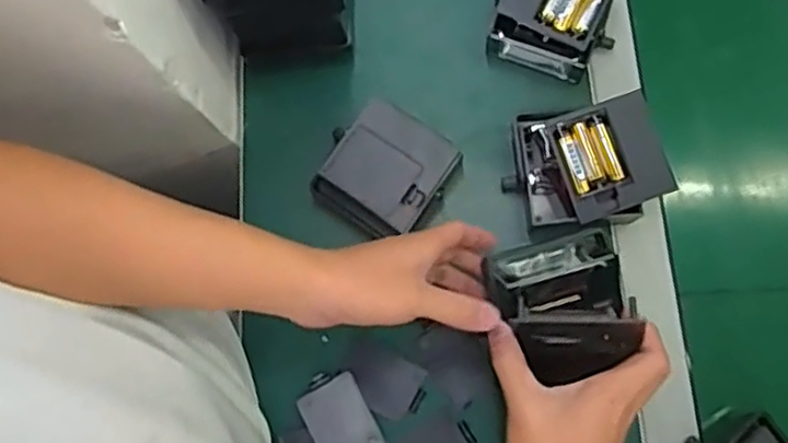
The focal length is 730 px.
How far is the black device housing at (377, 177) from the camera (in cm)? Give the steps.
Opposite edges: (417, 119), (350, 225)
Physical span ≈ 9.9 cm
Span in the image = √((417 − 350)² + (225 − 119)²) = 125 px
Distance from the camera = focal length × physical span ÷ span in the image = 730 × 9.9 ÷ 125 = 57.8 cm
